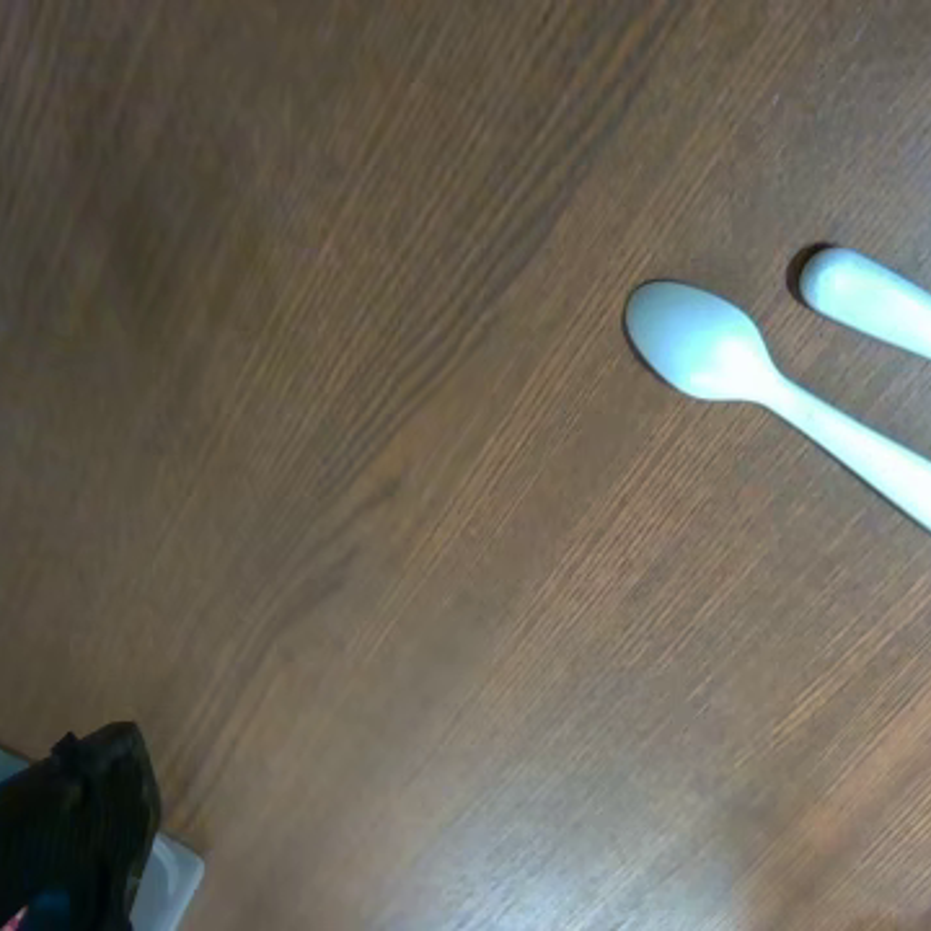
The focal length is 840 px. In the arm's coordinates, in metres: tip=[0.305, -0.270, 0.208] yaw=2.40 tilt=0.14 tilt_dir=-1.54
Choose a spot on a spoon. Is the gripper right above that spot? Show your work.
Spoon: at (696, 337)
Spot straight below the gripper: (622, 366)
Gap right in the image ~ 0.025 m
Gap up in the image ~ 0.012 m
Image right, in the arm's axes = (cos(yaw), sin(yaw)) = (cos(2.40), sin(2.40)) = (-0.737, 0.675)
Image up, in the arm's axes = (-sin(yaw), cos(yaw)) = (-0.675, -0.737)
Move = gap right * image right + gap up * image up = 0.025 * (-0.737, 0.675) + 0.012 * (-0.675, -0.737) = (-0.027, 0.008) m
Target = tip + move = (0.305, -0.270) + (-0.027, 0.008) = (0.278, -0.262) m
Length of the move = sqrt((-0.027)**2 + 0.008**2) = 0.028 m
Lined up (within 0.02 m)? 0.028 >= 0.02, so no
